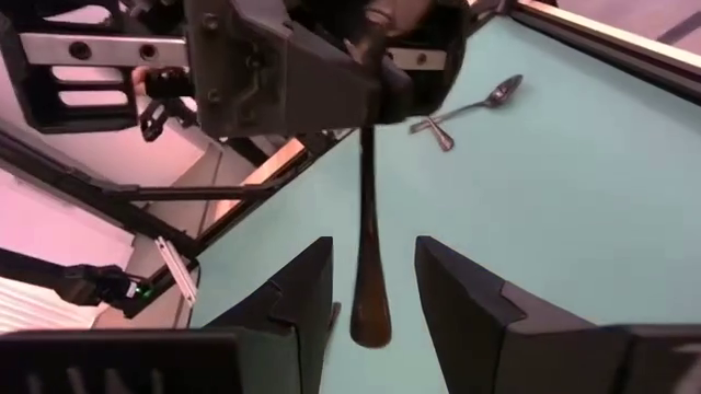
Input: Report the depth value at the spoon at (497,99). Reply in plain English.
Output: It's roughly 44.4 cm from the lens.
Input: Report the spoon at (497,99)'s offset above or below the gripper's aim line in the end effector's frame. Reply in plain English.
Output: That's 1.4 cm up, gripper frame.
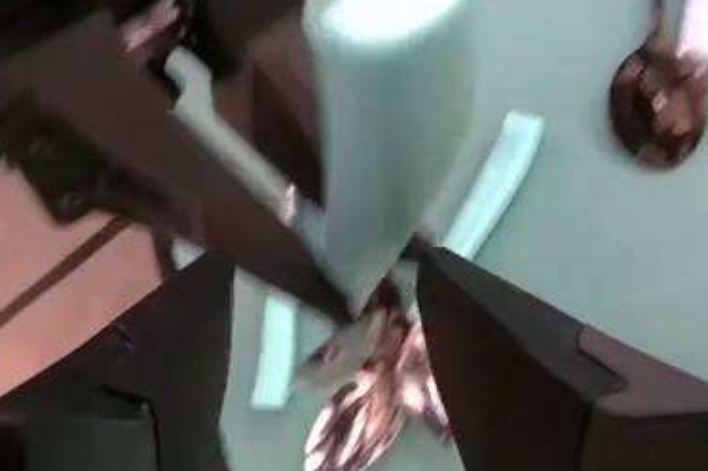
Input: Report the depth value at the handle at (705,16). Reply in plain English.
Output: It's roughly 26.5 cm from the lens.
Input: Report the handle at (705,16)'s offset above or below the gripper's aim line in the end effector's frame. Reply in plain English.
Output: That's 2.9 cm up, gripper frame.
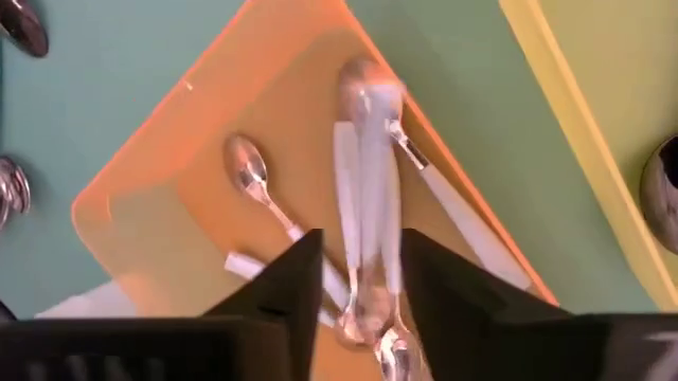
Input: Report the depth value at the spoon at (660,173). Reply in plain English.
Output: It's roughly 15.1 cm from the lens.
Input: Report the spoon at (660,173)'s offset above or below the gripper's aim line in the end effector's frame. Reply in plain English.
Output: That's 1.0 cm up, gripper frame.
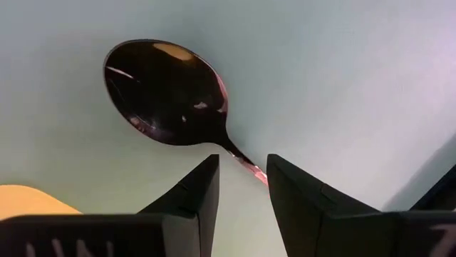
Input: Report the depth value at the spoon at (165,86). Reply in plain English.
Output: It's roughly 10.4 cm from the lens.
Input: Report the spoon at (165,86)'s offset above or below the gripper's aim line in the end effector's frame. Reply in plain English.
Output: That's 3.7 cm up, gripper frame.
